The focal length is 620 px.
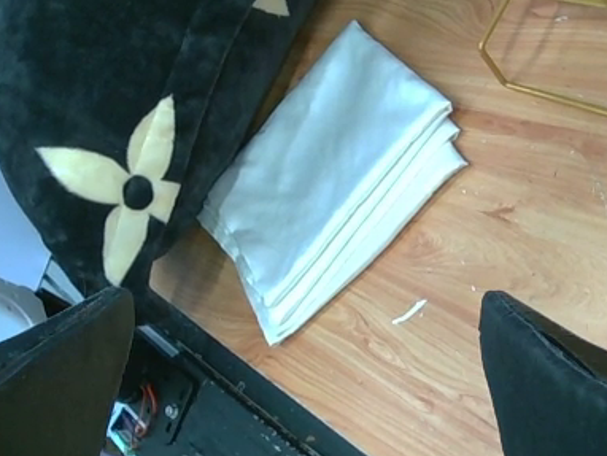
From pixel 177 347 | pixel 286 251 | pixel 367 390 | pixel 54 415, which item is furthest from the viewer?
pixel 177 347

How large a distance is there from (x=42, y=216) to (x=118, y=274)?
0.287 ft

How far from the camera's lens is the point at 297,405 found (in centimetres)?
53.0

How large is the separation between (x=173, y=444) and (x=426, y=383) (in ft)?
0.944

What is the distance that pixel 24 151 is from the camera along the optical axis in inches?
21.71

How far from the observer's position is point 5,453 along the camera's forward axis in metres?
0.093

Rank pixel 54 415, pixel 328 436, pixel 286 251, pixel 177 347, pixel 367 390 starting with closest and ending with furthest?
pixel 54 415
pixel 367 390
pixel 328 436
pixel 286 251
pixel 177 347

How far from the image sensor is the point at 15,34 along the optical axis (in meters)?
0.540

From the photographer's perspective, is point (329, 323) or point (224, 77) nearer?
point (329, 323)

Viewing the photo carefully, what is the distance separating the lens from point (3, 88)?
555 millimetres

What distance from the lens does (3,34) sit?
55.2 cm

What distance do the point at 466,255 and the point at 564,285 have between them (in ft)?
0.247

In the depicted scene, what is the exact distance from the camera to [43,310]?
571 mm

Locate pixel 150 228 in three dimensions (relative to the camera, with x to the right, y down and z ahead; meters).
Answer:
(-0.129, 0.000, 0.529)

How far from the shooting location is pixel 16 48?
1.776 ft

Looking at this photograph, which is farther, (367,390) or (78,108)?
(78,108)

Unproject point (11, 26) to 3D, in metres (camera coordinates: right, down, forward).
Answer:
(-0.253, -0.175, 0.543)

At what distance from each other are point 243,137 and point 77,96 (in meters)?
0.159

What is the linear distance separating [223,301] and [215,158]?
14.2cm

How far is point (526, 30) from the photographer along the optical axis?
455mm

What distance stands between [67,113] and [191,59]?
0.116m

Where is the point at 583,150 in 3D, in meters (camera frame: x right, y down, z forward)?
(0.187, -0.052, 0.402)

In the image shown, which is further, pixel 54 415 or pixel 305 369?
pixel 305 369
